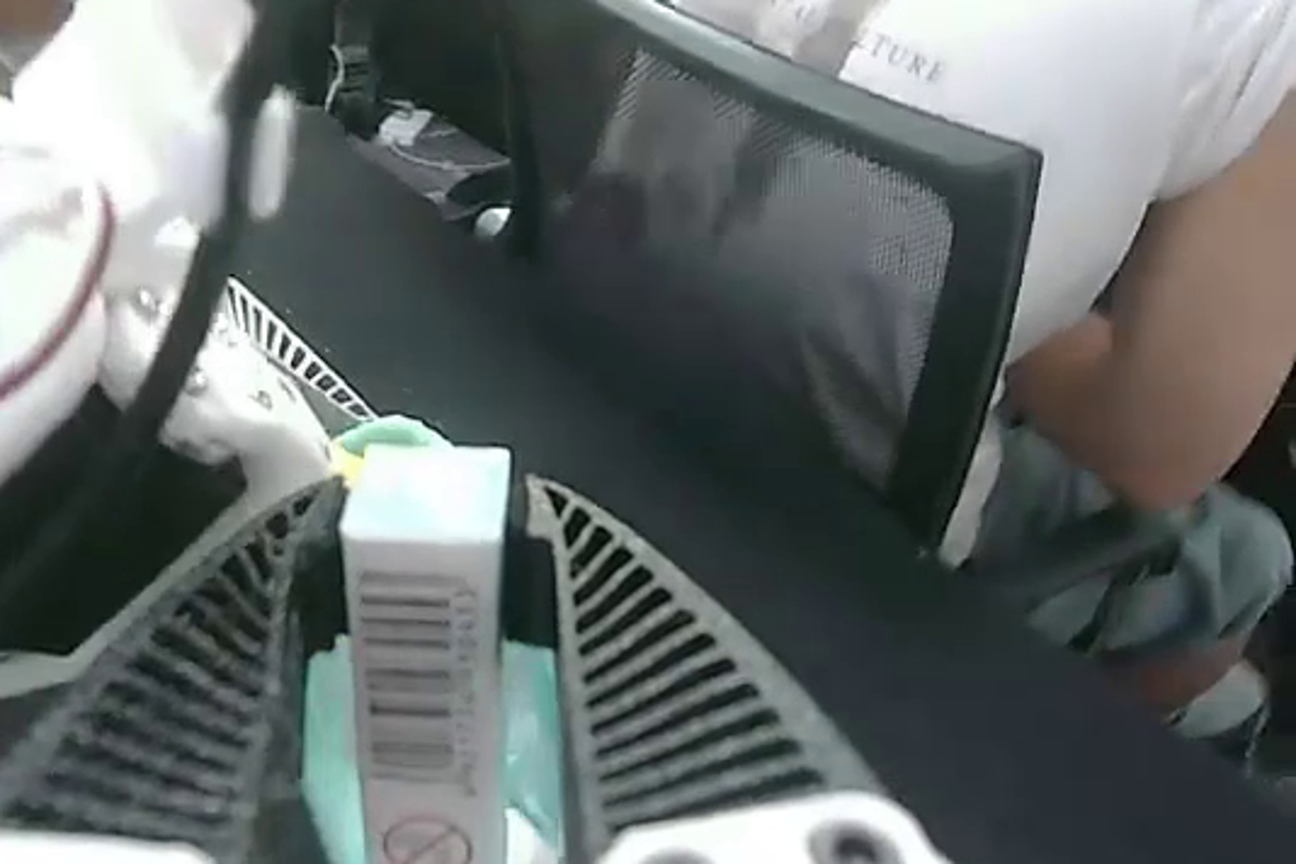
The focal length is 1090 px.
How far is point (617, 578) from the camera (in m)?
0.108
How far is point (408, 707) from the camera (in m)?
0.128
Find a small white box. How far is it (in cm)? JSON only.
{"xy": [423, 690], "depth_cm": 12.7}
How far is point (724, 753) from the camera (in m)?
0.088
